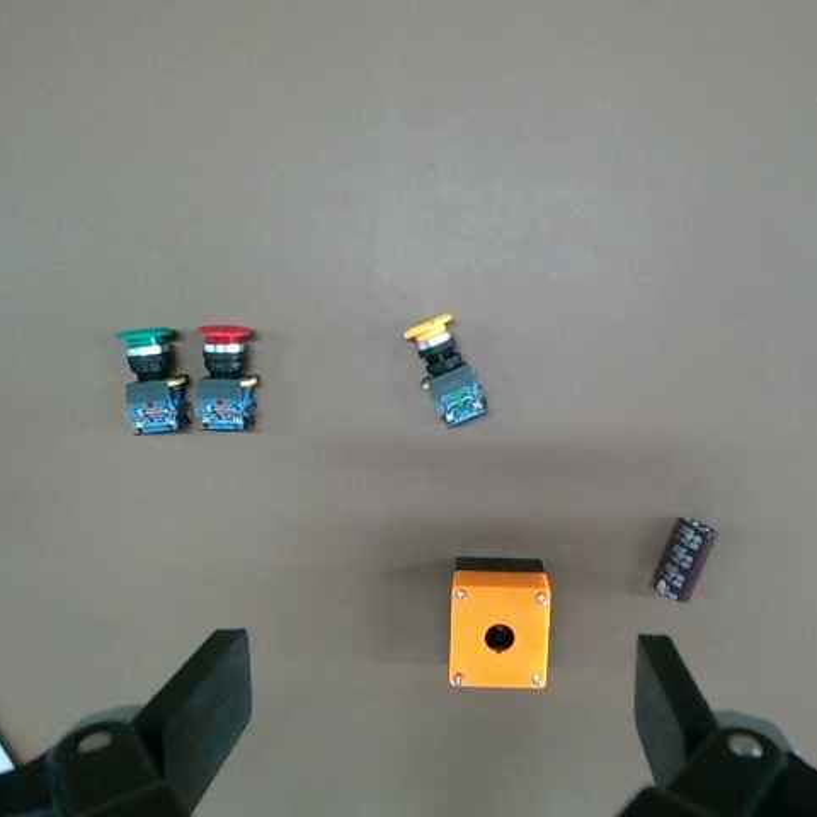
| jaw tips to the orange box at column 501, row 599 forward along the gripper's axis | 30 centimetres. |
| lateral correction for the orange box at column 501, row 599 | Right. |
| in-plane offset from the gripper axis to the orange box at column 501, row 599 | Right: 2 centimetres, down: 11 centimetres. |
